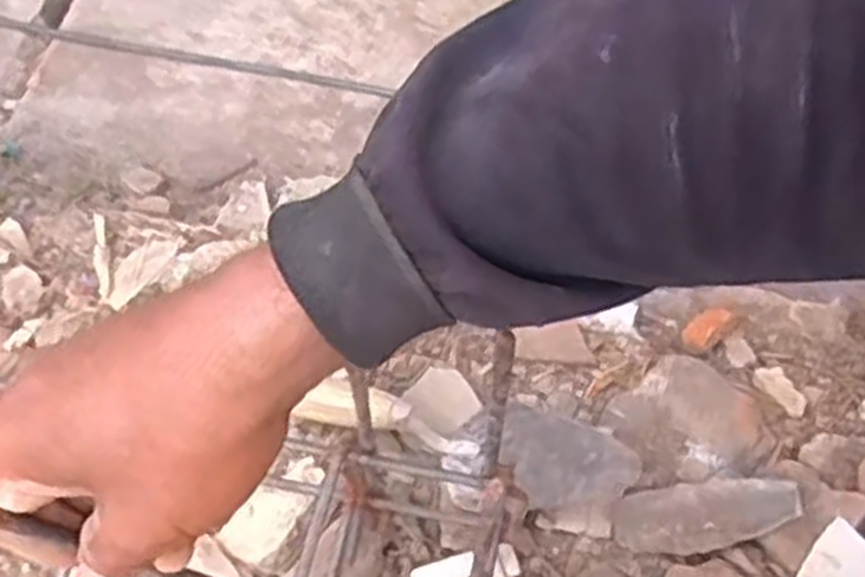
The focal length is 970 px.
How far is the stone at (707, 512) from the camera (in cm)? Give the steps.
Endpoints: (612, 533), (800, 499)
Actual size ≈ 13.5 cm
Size in pixels = √((800 - 612)² + (533 - 499)²) = 191 px
Depth = focal length · actual size / size in pixels = 970 · 13.5 / 191 = 68.6 cm
